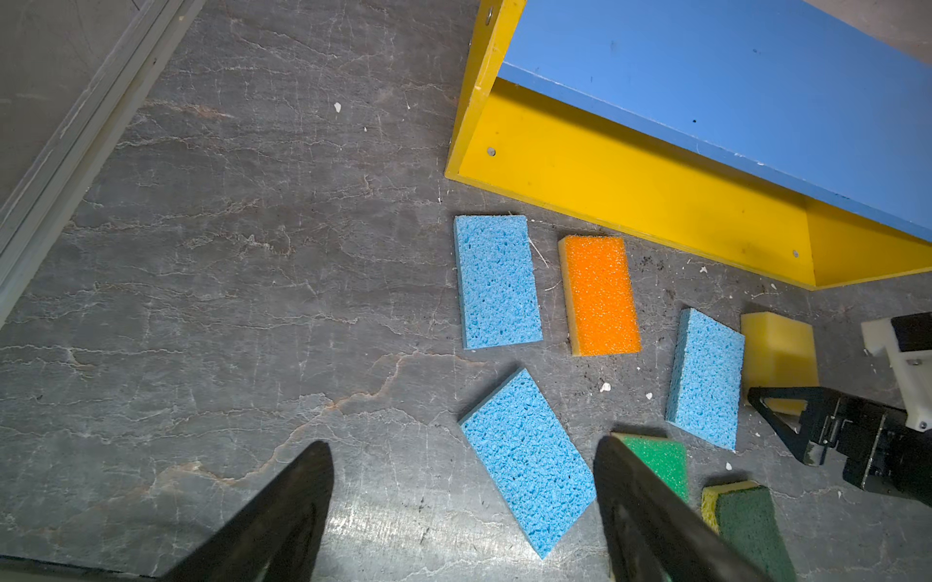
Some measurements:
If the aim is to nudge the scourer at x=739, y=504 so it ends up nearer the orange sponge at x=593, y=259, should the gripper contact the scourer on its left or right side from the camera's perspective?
right
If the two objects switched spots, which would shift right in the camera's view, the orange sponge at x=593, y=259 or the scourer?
the orange sponge
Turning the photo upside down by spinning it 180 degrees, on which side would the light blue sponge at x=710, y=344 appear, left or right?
left
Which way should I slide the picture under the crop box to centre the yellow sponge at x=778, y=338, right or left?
left
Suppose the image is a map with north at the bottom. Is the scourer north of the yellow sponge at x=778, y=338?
yes
